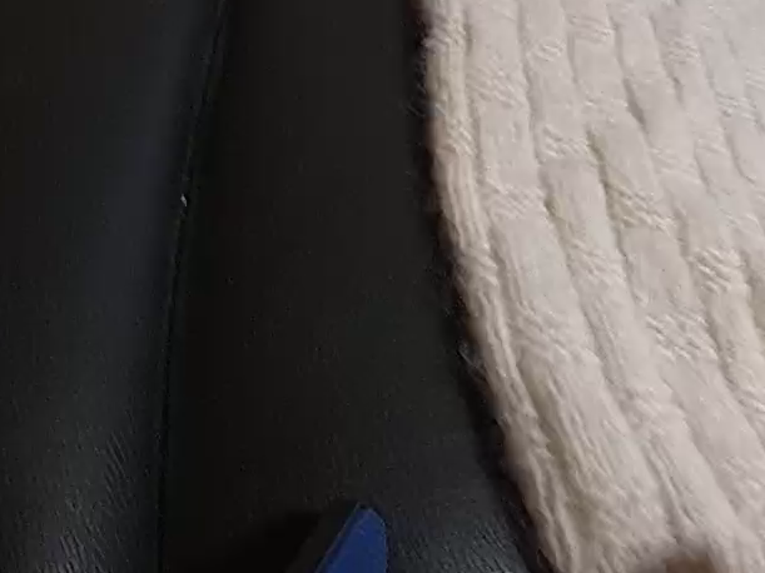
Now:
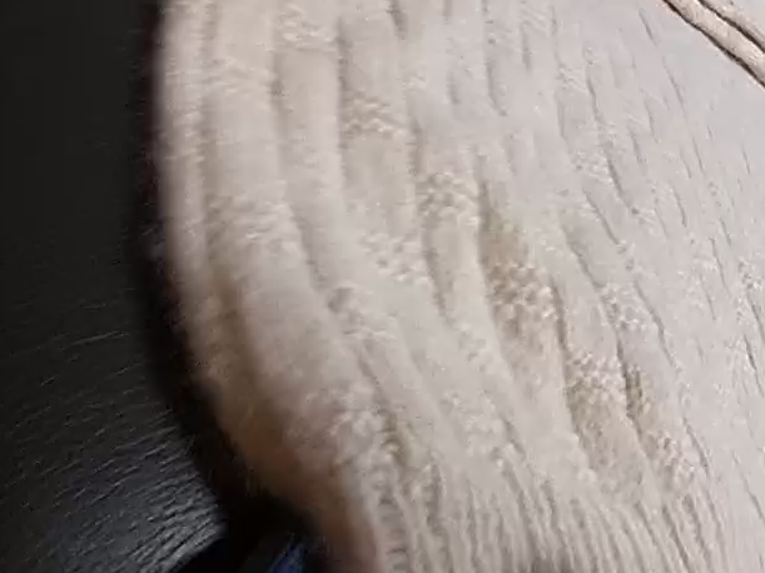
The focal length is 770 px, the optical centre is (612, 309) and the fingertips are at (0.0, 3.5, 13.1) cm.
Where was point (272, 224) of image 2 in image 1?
[570, 336]
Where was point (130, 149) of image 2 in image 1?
[434, 276]
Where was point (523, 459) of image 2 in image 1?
out of view
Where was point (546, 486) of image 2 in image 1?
out of view
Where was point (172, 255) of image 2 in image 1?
[488, 368]
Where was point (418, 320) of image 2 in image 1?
[703, 397]
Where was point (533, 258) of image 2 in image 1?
out of view
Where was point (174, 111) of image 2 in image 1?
[468, 243]
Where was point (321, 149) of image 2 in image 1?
[600, 251]
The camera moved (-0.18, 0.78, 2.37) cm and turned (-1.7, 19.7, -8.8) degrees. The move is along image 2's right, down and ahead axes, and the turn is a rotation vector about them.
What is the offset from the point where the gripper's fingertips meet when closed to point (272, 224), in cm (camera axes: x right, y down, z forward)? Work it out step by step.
Same point in image 1: (570, 336)
Lens distortion: too large to triangulate
Depth by eye: about 12.5 cm
Right of the camera: about -5.9 cm
Down from the camera: about -1.5 cm
Offset = (right, down, depth) - fingertips = (-5.9, -1.5, 12.5) - (0.0, 3.5, 13.1) = (-5.9, -5.0, -0.6) cm
Between the fingers? no
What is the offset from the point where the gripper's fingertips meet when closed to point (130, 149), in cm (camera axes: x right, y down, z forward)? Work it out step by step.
Same point in image 1: (434, 276)
Lens distortion: too large to triangulate
Depth by eye: about 11.8 cm
Right of the camera: about -8.7 cm
Down from the camera: about -2.9 cm
Offset = (right, down, depth) - fingertips = (-8.7, -2.9, 11.8) - (0.0, 3.5, 13.1) = (-8.7, -6.4, -1.3) cm
Between the fingers? no
